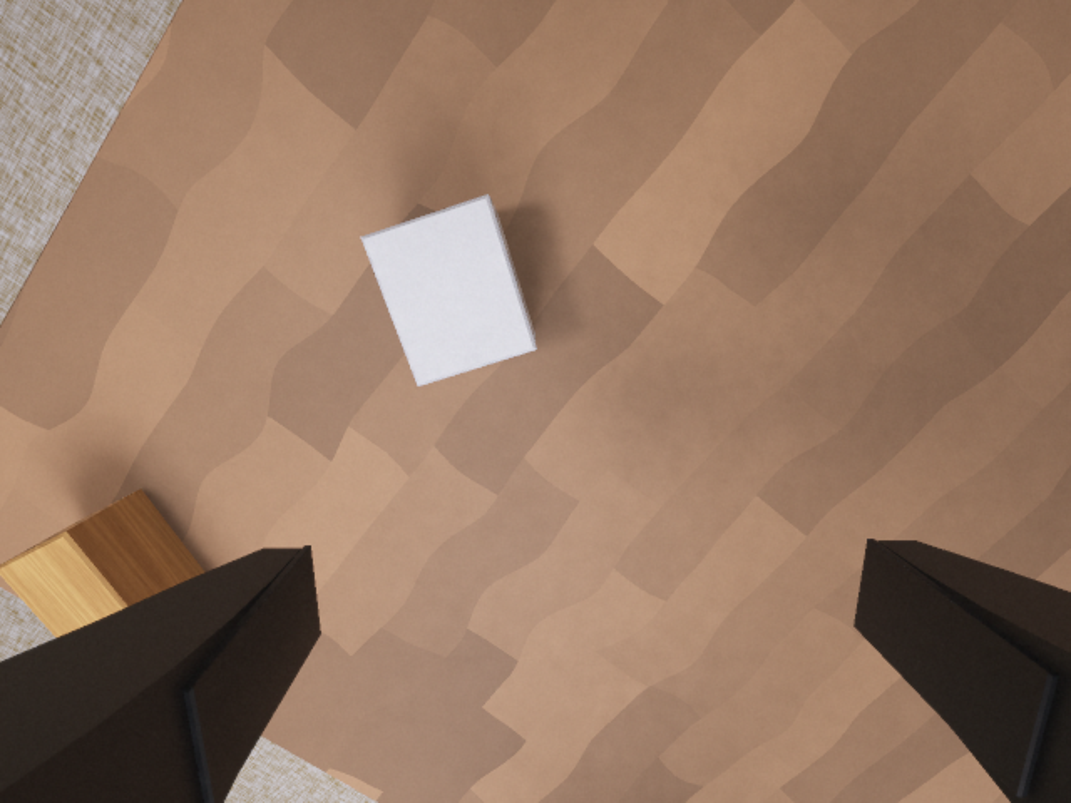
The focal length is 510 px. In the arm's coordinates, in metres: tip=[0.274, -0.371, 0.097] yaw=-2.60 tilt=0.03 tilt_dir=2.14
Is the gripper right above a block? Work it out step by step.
Block: at (452, 290)
Where the gripper would land: (549, 380)
Error right in the picture: about -0.036 m
Error up in the picture: about 0.044 m
Picture right, in the arm's axes = (cos(yaw), sin(yaw)) = (cos(-2.60), sin(-2.60)) = (-0.857, -0.516)
Picture up, in the arm's axes = (-sin(yaw), cos(yaw)) = (0.516, -0.857)
Move = error right * picture right + error up * picture up = -0.036 * (-0.857, -0.516) + 0.044 * (0.516, -0.857) = (0.054, -0.019) m
New position = tip + move = (0.274, -0.371) + (0.054, -0.019) = (0.328, -0.390) m
Length of the move = sqrt(0.054^2 + (-0.019)^2) = 0.057 m
Lined up (within 0.02 m)? 0.057 >= 0.02, so no
